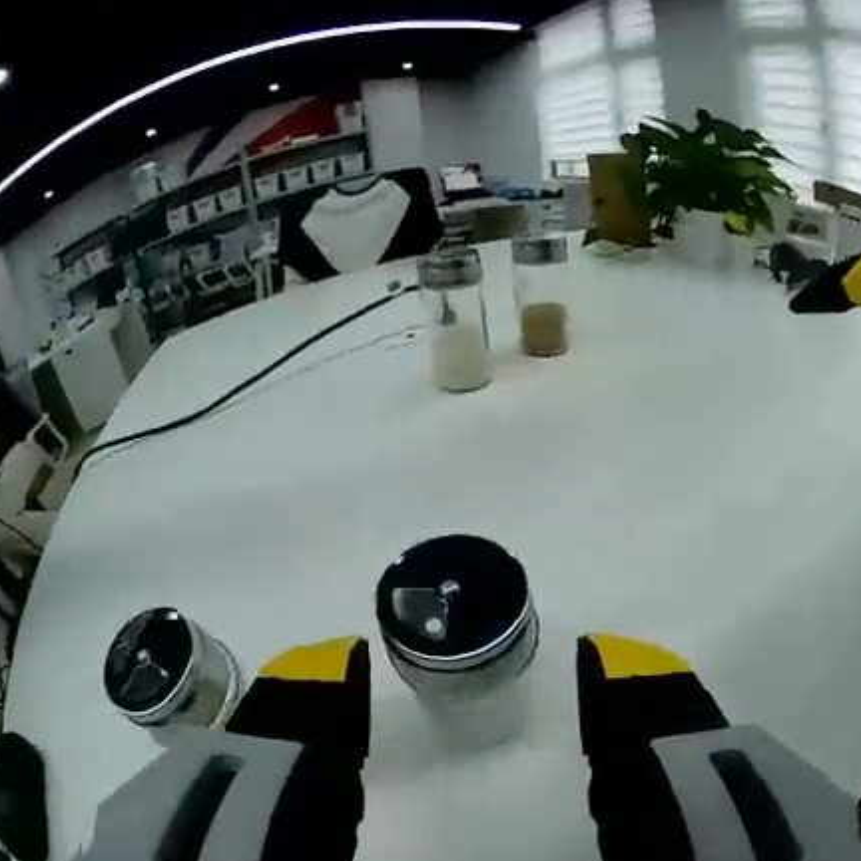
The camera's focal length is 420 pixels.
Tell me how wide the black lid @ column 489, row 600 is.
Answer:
4.0 cm
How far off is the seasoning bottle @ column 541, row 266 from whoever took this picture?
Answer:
36.4 cm
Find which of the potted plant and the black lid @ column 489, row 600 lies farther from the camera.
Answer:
the potted plant
